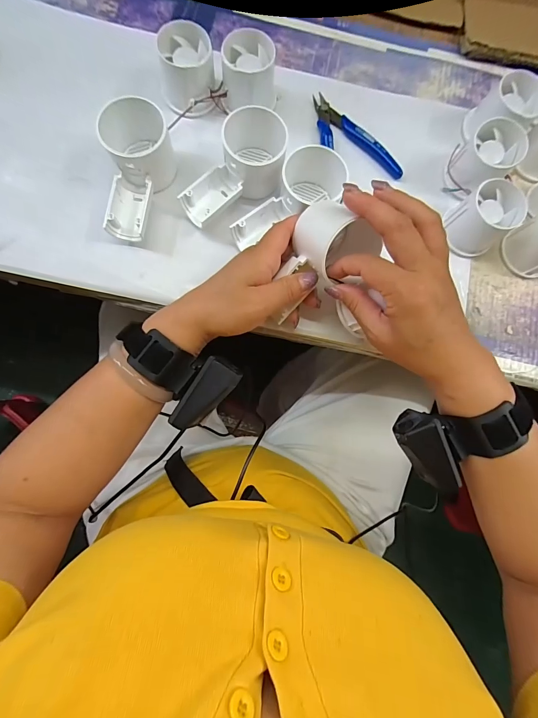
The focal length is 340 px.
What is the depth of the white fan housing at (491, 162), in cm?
33.9
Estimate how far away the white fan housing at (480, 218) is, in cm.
33.4
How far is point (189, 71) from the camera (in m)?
0.312
